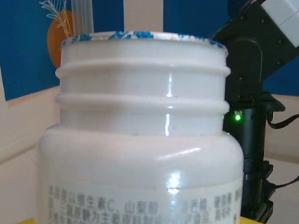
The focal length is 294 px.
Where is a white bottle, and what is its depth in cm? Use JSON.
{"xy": [139, 163], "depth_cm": 4.7}
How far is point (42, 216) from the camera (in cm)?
5.5
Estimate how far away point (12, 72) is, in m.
0.657
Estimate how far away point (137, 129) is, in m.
0.050
